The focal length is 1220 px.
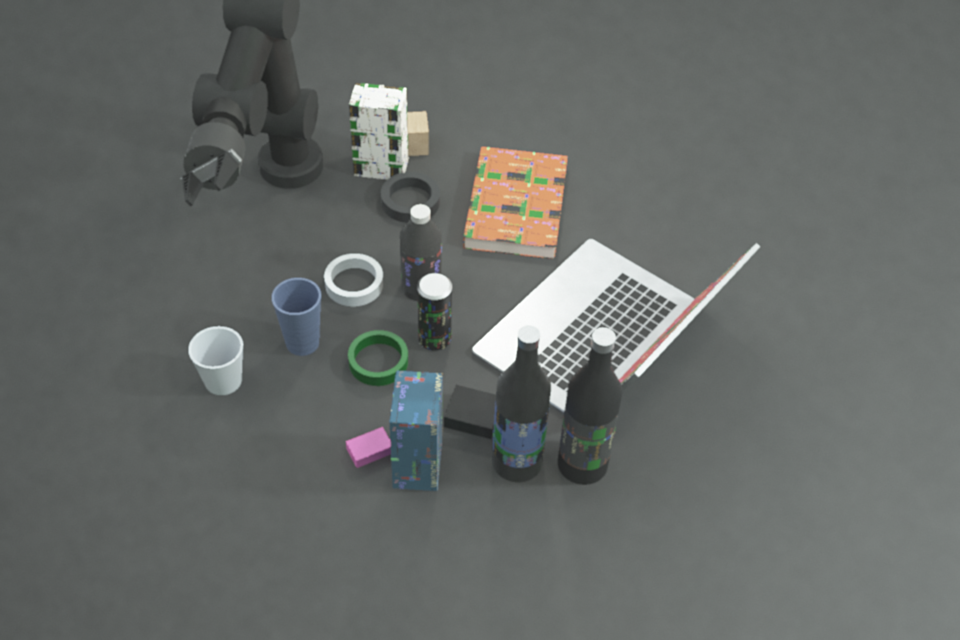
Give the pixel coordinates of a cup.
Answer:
(302,324)

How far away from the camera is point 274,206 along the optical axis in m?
2.152

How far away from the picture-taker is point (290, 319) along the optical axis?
185.6cm

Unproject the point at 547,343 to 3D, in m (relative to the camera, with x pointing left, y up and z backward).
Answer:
(-0.108, -0.038, -1.954)

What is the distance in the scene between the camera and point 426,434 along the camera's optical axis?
5.491 ft

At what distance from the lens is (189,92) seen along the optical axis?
7.687 ft

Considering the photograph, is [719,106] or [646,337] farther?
[719,106]

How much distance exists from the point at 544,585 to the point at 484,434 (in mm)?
260

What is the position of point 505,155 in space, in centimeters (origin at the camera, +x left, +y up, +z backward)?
(-4.6, 29.9, -221.1)

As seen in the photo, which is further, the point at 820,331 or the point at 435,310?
the point at 820,331

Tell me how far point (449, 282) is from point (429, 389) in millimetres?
236

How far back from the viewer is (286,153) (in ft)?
7.034

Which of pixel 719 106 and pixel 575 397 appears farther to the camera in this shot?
pixel 719 106

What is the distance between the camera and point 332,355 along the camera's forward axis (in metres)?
1.942

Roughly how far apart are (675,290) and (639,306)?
0.074 metres

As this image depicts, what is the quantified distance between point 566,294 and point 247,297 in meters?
0.529

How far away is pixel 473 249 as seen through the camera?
2.098 metres

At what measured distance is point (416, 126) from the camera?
221.3cm
